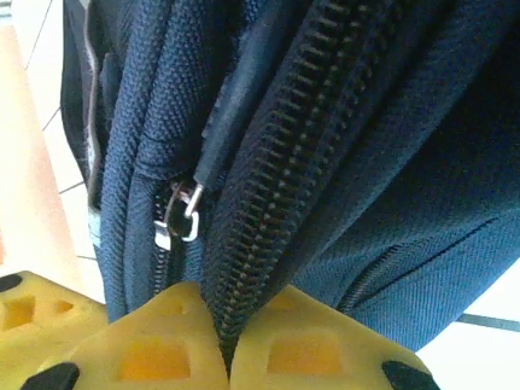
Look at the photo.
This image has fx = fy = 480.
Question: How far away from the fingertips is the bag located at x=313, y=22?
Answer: about 61 millimeters

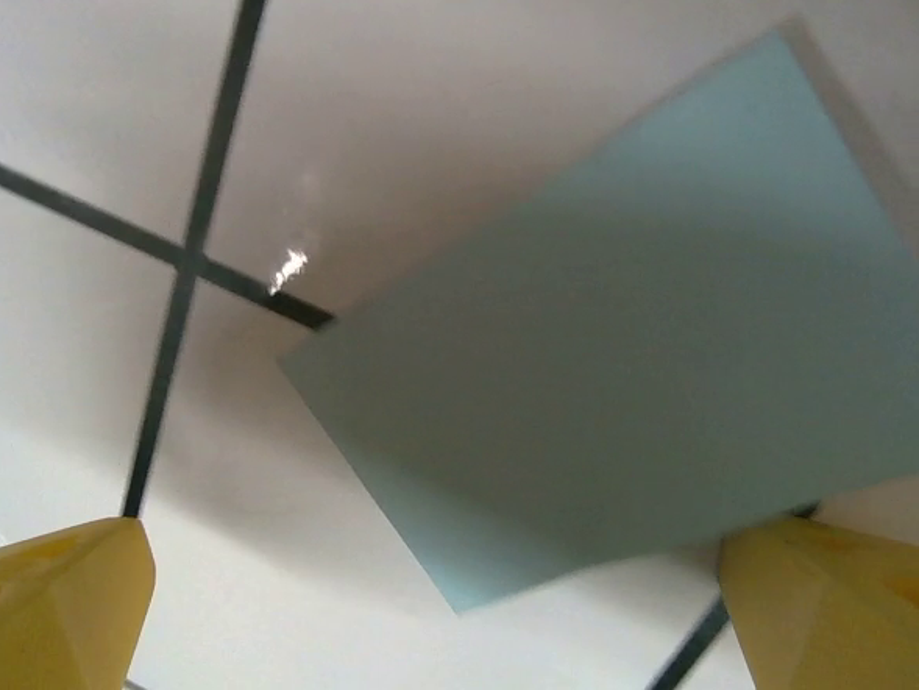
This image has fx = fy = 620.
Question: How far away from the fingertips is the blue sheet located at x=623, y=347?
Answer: about 41 millimeters

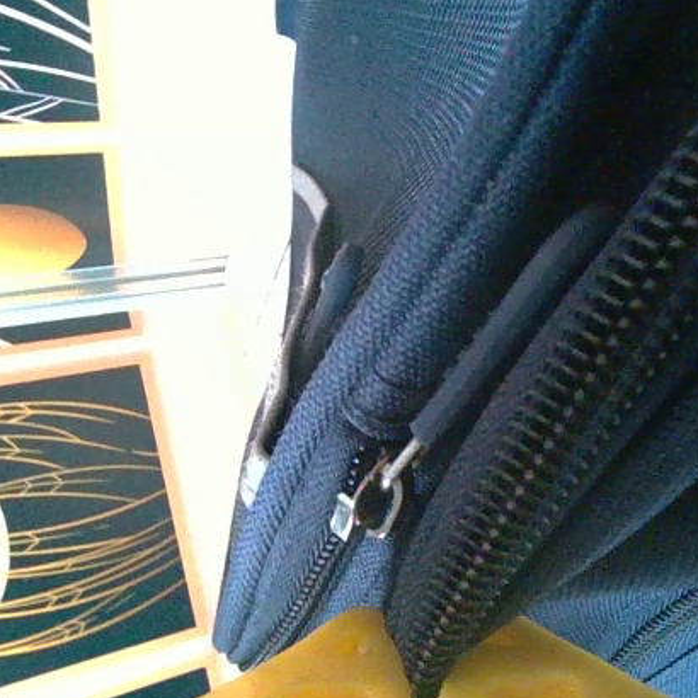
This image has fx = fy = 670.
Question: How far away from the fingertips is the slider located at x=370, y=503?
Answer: about 28 millimeters

